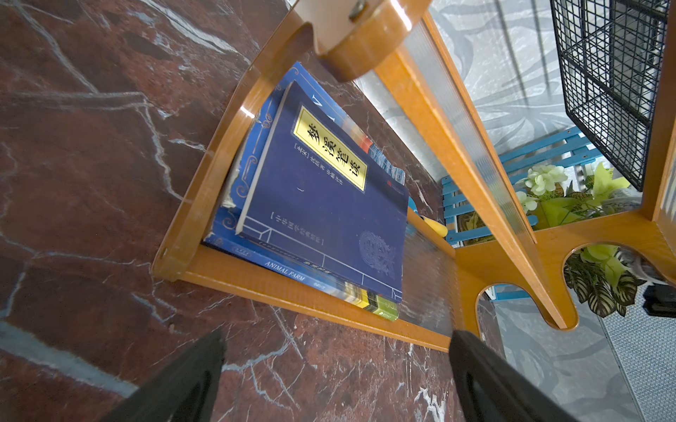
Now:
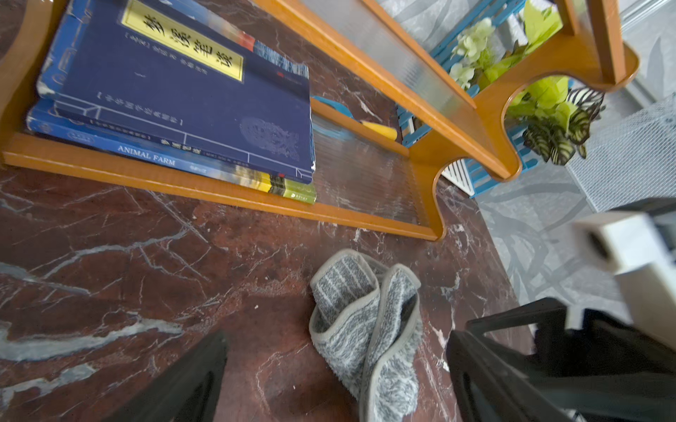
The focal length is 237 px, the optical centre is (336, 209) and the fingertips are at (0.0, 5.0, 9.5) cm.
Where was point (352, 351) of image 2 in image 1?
out of view
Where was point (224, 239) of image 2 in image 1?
[315, 354]
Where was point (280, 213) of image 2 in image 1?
[367, 330]
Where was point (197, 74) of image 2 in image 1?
[336, 185]
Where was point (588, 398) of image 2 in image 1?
out of view
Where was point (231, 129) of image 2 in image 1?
[353, 246]
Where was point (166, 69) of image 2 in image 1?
[317, 182]
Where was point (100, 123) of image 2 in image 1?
[266, 245]
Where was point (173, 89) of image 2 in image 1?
[320, 204]
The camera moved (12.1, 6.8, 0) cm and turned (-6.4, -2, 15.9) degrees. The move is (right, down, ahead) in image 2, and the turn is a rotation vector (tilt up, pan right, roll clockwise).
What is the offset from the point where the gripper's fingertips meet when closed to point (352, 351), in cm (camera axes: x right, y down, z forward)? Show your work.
In image 1: out of view, so can't triangulate
Estimated depth ≈ 21.1 cm
Right of the camera ≈ 1.4 cm
Down from the camera ≈ 11.8 cm
From the fingertips = (right, down, depth) - fingertips = (1.4, 11.8, 21.1) - (0.0, 5.0, 9.5) = (1.4, 6.8, 11.6) cm
Between the fingers? no
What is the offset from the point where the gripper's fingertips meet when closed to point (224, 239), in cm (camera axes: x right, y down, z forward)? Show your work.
In image 1: (315, 354)
Lens distortion: small
Corrected for the turn = (315, 354) rotated by (6.4, 2, -15.9) degrees = (359, 319)
Disparity in x = 359 - 224 = 135 px
Pixels from centre = 359 - 336 = 23 px
Depth = (focal length × move right - pixels from centre × move ahead) / disparity = (237 × 12.1 - 23 × 0) / 135 = (2867.7 - 0) / 135 = 2867.7 / 135 = 21.2 cm
Right of the camera ≈ -10.1 cm
Down from the camera ≈ 2.5 cm
From the fingertips = (right, down, depth) - fingertips = (-10.1, 2.5, 21.2) - (0.0, 5.0, 9.5) = (-10.1, -2.5, 11.7) cm
Between the fingers? no
